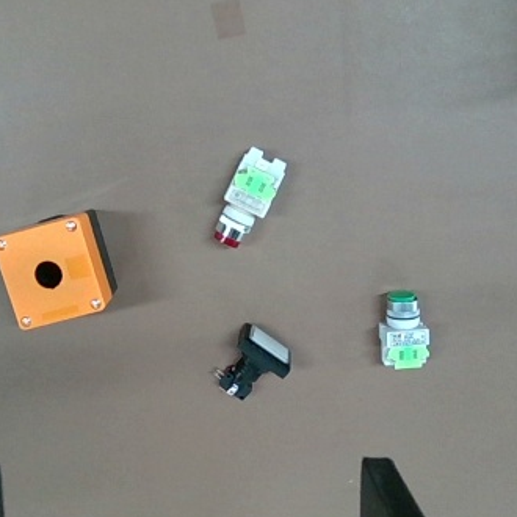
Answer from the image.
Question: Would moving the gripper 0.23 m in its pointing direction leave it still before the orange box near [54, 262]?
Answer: Yes.

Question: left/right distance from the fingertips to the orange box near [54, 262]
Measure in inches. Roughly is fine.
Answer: 5 in left.

